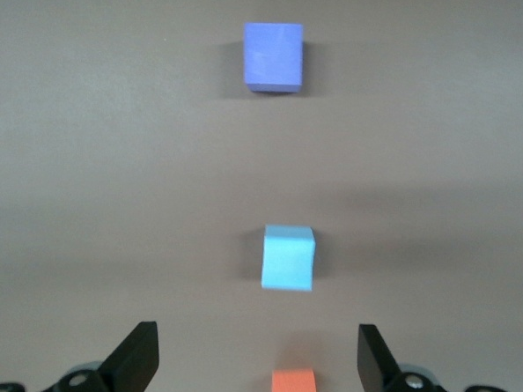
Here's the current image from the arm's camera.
forward gap from the gripper tips along the tool axis to the orange block at pixel (294, 391) (cm): 27.1
depth of the blue block at pixel (273, 43) (cm): 35.1
horizontal and vertical end effector correction for the orange block at pixel (294, 391) (cm; use signs: + is right and up): [2.8, -22.2]
fingertip-to-blue block at pixel (273, 43) lateral offset (cm; use signs: + is right): 0.2
